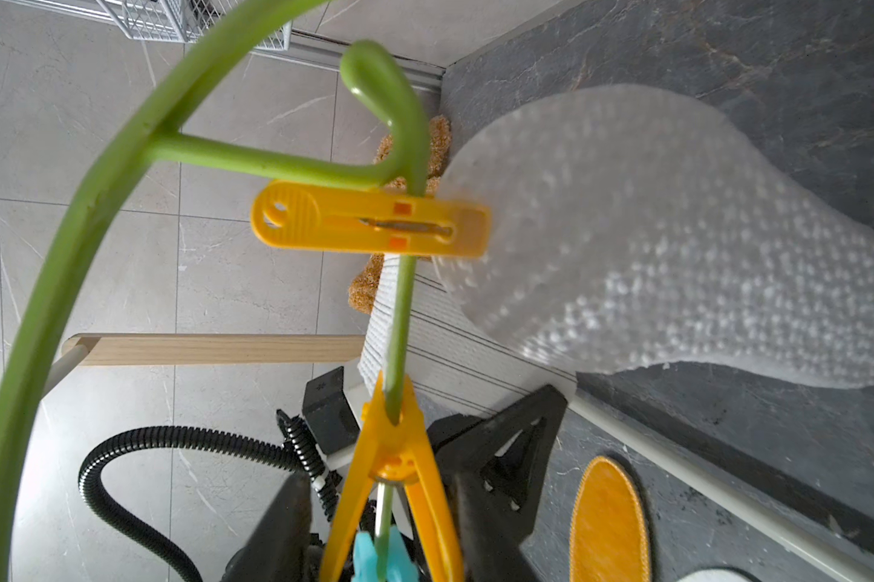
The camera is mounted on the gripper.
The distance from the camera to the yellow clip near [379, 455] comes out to 105 mm.
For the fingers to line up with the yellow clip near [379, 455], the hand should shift 2 mm left.
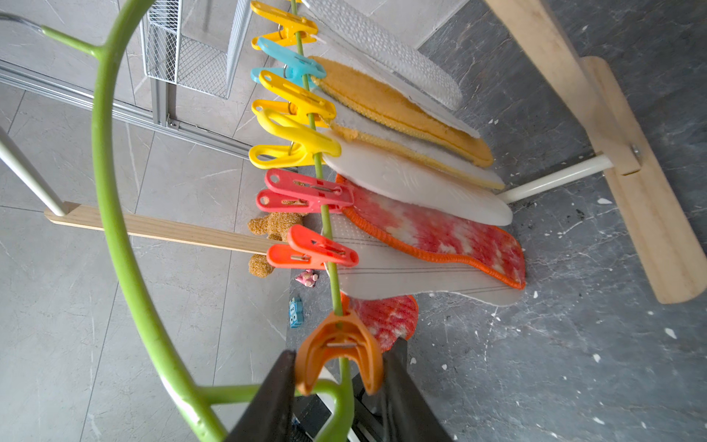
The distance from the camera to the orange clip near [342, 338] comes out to 97 mm.
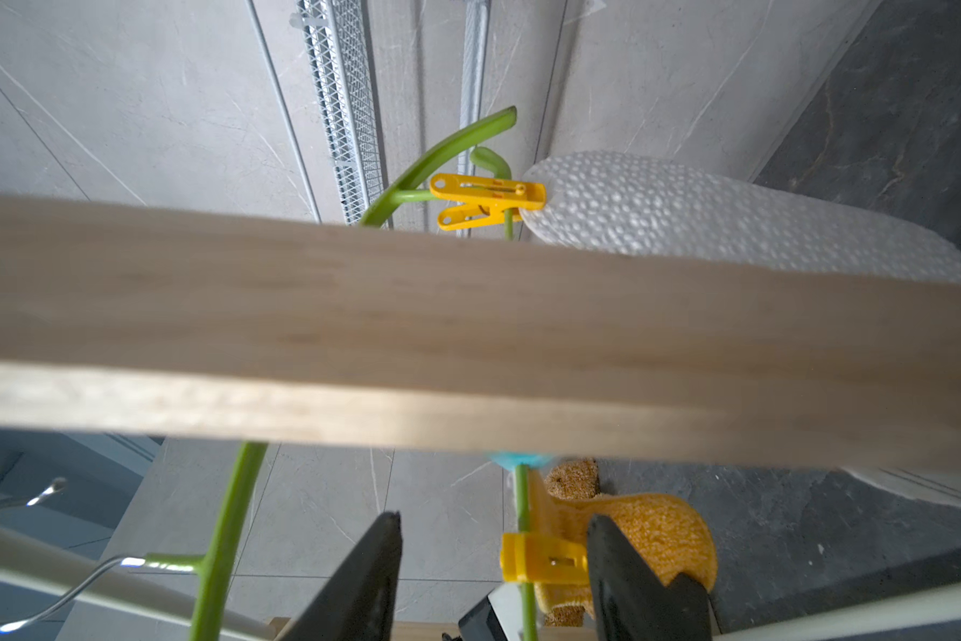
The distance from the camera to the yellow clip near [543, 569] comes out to 131 mm.
